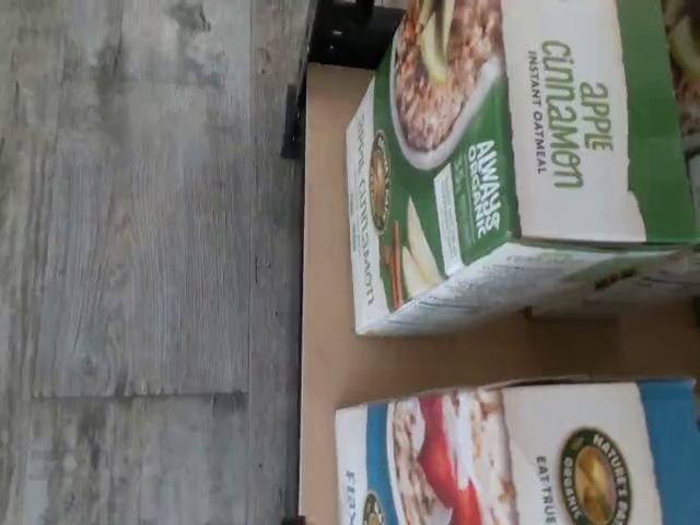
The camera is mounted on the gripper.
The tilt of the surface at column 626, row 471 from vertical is 84°.
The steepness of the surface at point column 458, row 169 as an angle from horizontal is 87°.
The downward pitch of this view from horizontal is 73°.
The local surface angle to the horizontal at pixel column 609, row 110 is 5°.
